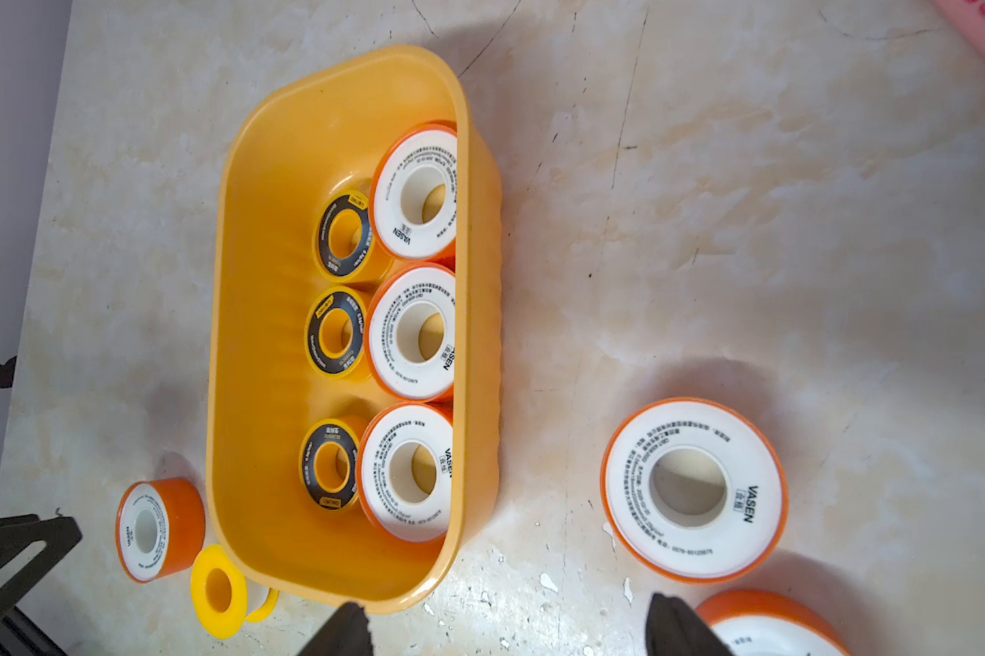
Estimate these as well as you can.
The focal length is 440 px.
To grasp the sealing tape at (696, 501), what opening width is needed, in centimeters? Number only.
7.2
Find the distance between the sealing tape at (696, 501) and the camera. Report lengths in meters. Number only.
0.206
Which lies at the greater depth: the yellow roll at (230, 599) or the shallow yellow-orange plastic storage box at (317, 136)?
yellow roll
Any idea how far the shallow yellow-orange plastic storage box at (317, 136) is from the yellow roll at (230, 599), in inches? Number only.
11.6
